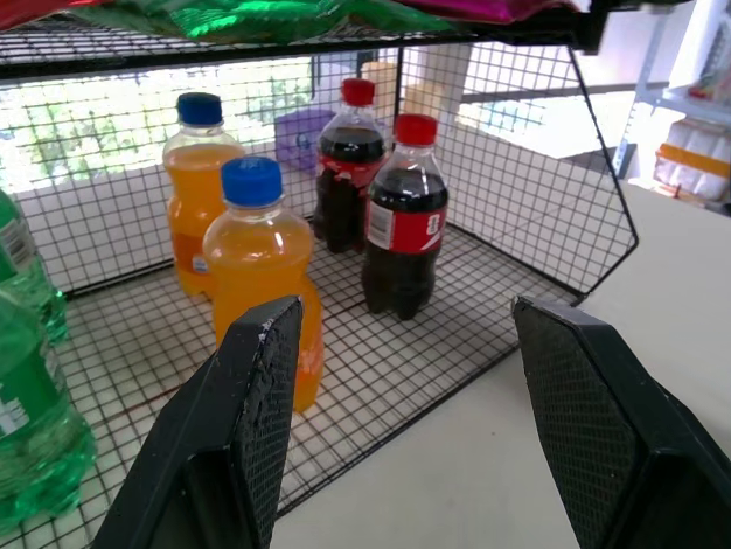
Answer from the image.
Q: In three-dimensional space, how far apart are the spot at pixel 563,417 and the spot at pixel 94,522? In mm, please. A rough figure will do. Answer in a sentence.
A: My estimate is 247mm.
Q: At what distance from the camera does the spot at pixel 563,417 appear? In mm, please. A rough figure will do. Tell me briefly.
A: 80mm, roughly.
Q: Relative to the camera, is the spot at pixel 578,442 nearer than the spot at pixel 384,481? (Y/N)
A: Y.
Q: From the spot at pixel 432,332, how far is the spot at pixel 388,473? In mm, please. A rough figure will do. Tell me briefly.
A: About 130mm, straight-line.
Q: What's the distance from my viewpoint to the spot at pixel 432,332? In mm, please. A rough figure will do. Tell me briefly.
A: Close to 362mm.
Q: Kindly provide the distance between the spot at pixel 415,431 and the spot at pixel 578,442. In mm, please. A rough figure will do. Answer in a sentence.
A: It's about 221mm.
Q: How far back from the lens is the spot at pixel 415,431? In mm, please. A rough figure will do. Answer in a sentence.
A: That's 284mm.
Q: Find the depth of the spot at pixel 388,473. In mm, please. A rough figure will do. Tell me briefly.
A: Looks like 258mm.
